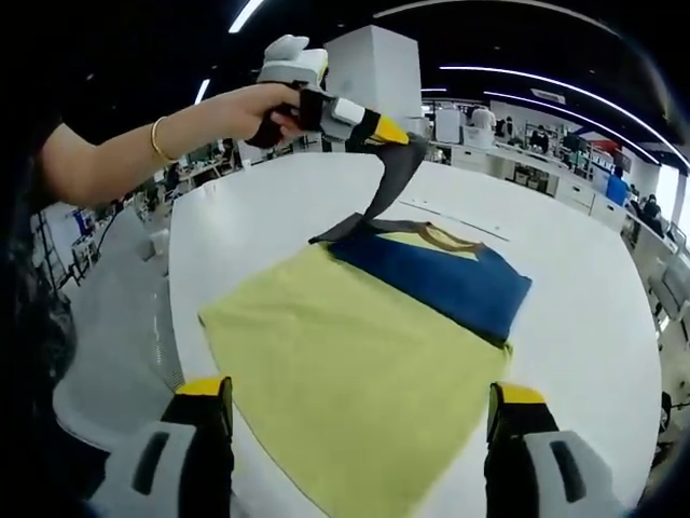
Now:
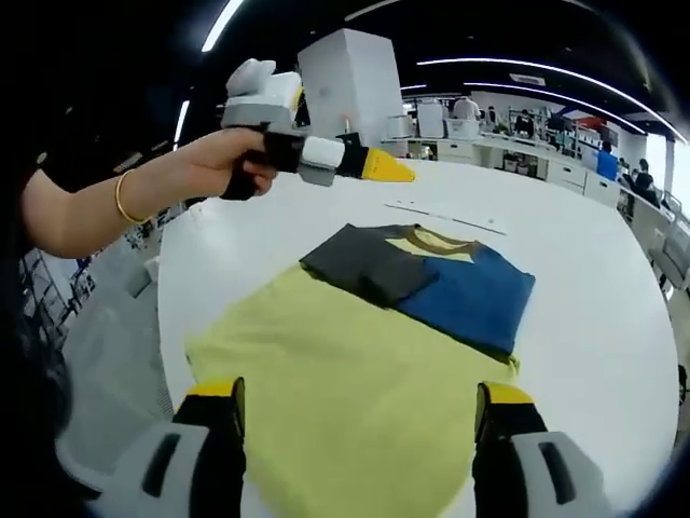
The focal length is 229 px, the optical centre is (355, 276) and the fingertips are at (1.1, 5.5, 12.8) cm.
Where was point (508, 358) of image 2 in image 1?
[503, 344]
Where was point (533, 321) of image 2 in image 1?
[527, 317]
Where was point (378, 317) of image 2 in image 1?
[388, 298]
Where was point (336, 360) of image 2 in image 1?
[347, 332]
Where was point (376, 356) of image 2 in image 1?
[385, 331]
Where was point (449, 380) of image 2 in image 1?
[449, 361]
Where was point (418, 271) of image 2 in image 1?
[427, 262]
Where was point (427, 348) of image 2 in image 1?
[431, 329]
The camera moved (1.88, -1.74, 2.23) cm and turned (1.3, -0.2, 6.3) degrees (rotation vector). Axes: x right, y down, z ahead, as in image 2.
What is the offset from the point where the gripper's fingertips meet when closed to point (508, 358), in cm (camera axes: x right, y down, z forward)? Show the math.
Match in image 1: (503, 344)
Lens distortion: too large to triangulate
Depth ≈ 17.6 cm
Right of the camera ≈ 14.9 cm
Down from the camera ≈ 8.1 cm
From the fingertips = (right, down, depth) − fingertips = (14.9, 8.1, 17.6) − (1.1, 5.5, 12.8) = (13.8, 2.6, 4.8) cm
Between the fingers? no
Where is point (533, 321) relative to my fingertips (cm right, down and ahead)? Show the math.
Match in image 1: (527, 317)
Lens distortion: too large to triangulate
Depth ≈ 20.7 cm
Right of the camera ≈ 21.1 cm
Down from the camera ≈ 5.3 cm
From the fingertips = (right, down, depth) − fingertips = (21.1, 5.3, 20.7) − (1.1, 5.5, 12.8) = (20.0, -0.2, 7.9) cm
Between the fingers? no
